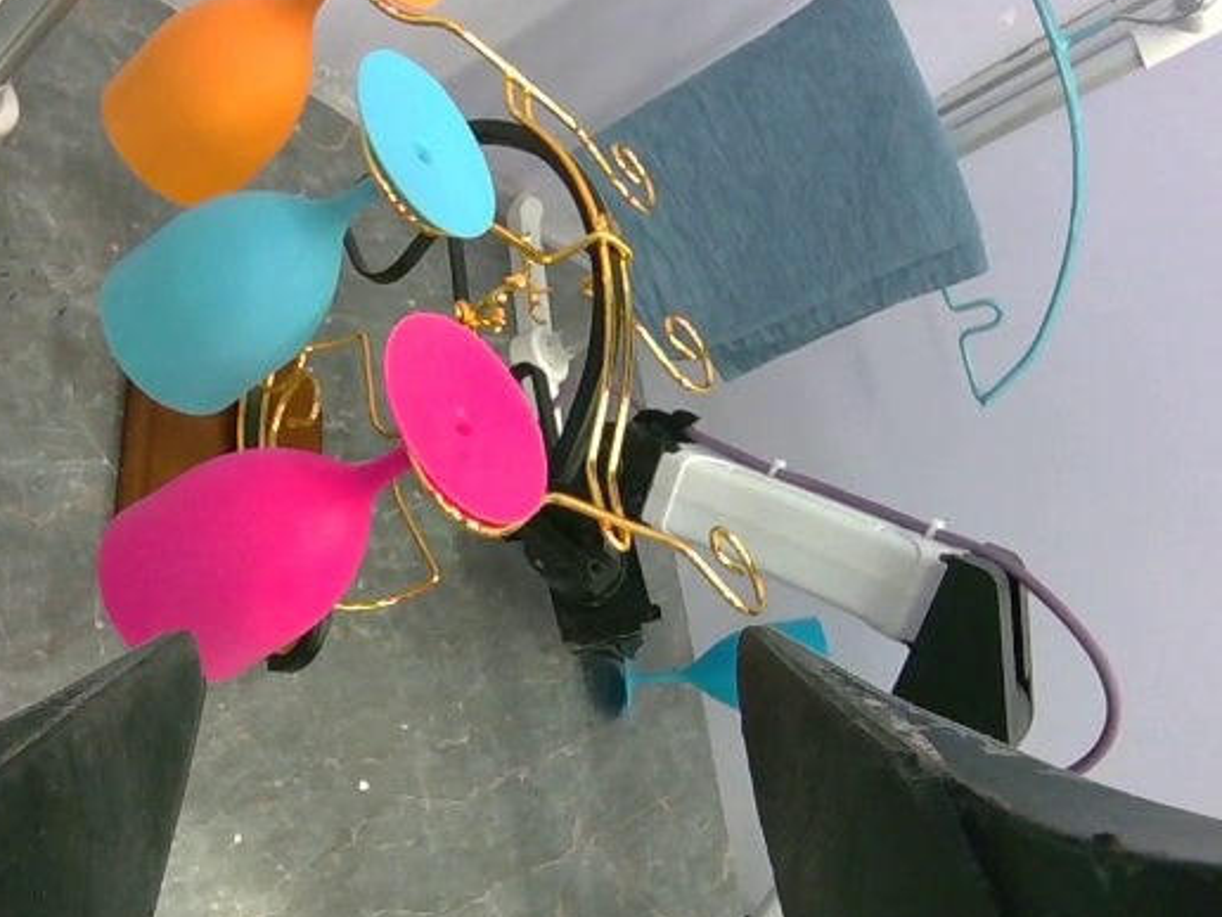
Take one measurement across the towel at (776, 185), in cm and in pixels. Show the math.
True span ≈ 19.9 cm
Edge pixels: (724, 60), (836, 327)
Span in pixels = √((836 − 724)² + (327 − 60)²) = 290 px
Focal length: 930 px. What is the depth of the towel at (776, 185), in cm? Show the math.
Depth = focal length × true span ÷ span in pixels = 930 × 19.9 ÷ 290 = 63.8 cm
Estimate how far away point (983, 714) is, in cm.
47.2
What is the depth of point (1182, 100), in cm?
78.1
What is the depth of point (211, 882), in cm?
48.7
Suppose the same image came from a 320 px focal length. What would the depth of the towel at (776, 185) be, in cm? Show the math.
Depth = focal length × true span ÷ span in pixels = 320 × 19.9 ÷ 290 = 22.0 cm
